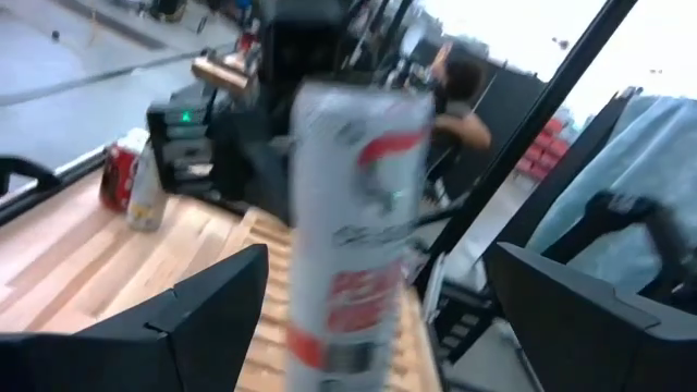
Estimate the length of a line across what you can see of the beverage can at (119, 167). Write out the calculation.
True size: about 5.2 cm
Edges: (105, 163), (134, 172)
Size in the image = sqrt((134 - 105)^2 + (172 - 163)^2) = 30 px
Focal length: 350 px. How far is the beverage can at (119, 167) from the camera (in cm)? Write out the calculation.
Distance = focal length * true size / size in the image = 350 * 5.2 / 30 = 60.7 cm
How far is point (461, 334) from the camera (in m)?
0.915
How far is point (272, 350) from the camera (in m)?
0.339
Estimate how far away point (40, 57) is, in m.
2.711
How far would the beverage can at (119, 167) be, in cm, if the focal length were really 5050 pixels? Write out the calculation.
Distance = focal length * true size / size in the image = 5050 * 5.2 / 30 = 875.3 cm
